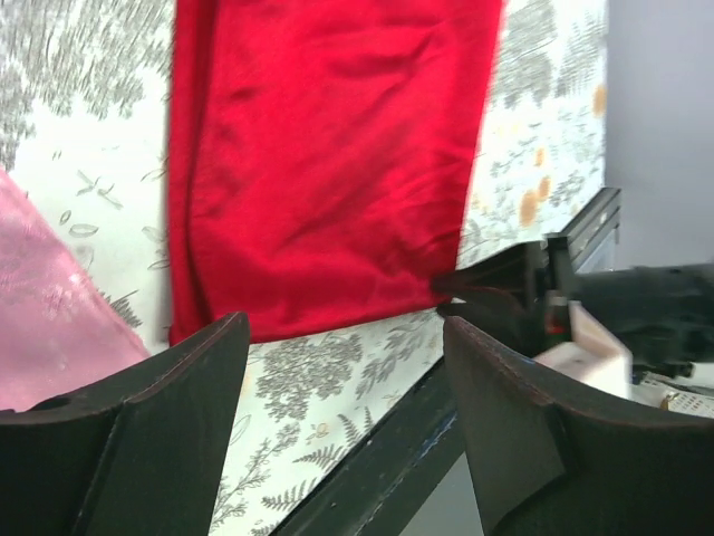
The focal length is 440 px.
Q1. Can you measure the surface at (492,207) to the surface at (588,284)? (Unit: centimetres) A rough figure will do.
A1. 16 cm

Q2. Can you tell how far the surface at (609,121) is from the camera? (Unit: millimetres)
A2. 609 mm

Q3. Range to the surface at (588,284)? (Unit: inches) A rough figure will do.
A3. 10 in

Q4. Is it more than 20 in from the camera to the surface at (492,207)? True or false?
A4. false

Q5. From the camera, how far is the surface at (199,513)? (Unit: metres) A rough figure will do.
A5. 0.10 m

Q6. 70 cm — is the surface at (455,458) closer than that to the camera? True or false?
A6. true

